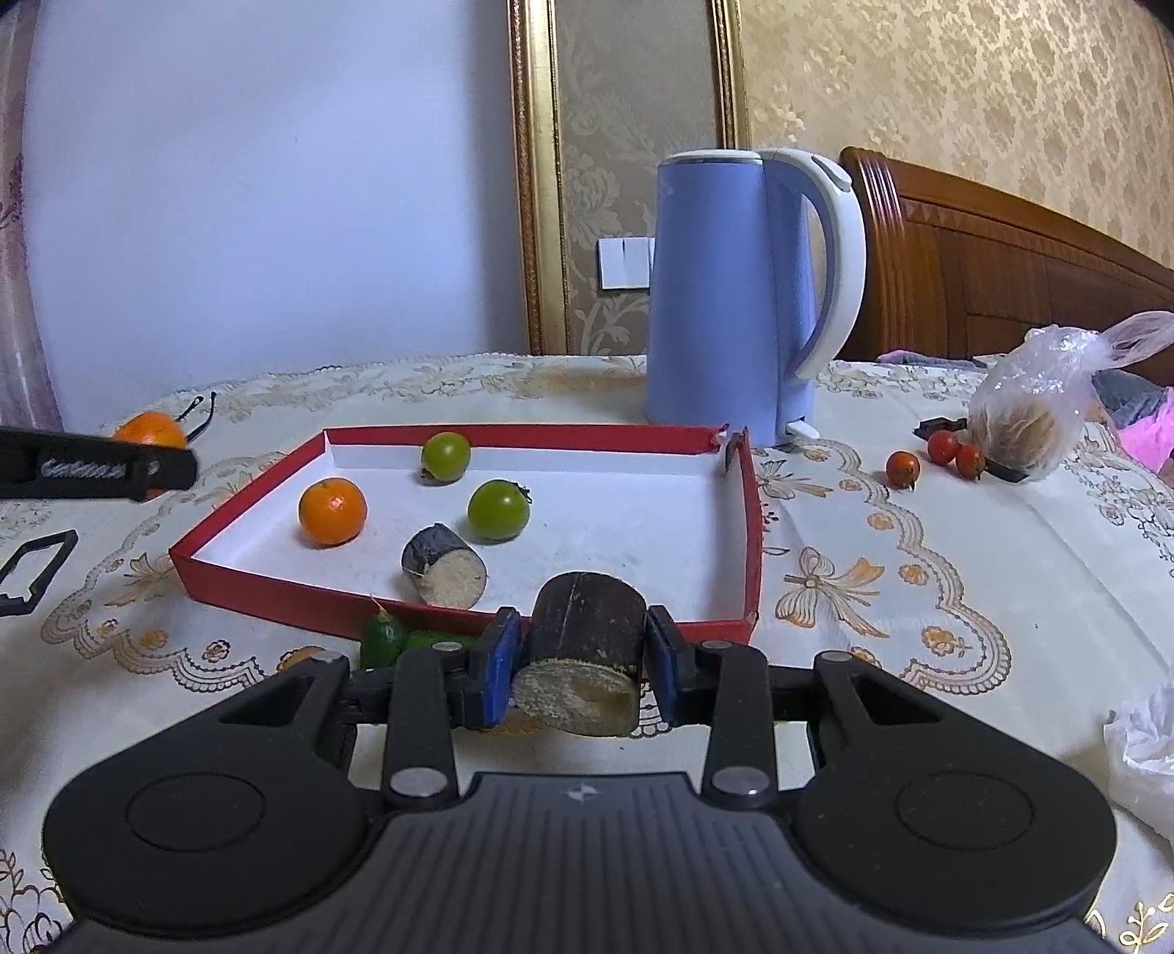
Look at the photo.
> The kettle is fixed in place; which horizontal direction should the plastic bag at x=1029, y=409 be shifted to reach it?
left
> When the plastic bag at x=1029, y=409 is moved to the green fruit at x=446, y=455, does it go right or left in the photo?
left
> Would the robot find the green fruit at x=446, y=455 too wide for its fingers, which open to 60 millimetres? Answer yes or no.
no
> The box at x=658, y=508 doesn't move. Which way, right or left, does the plastic bag at x=1029, y=409 need to travel in the image to reach it?
left
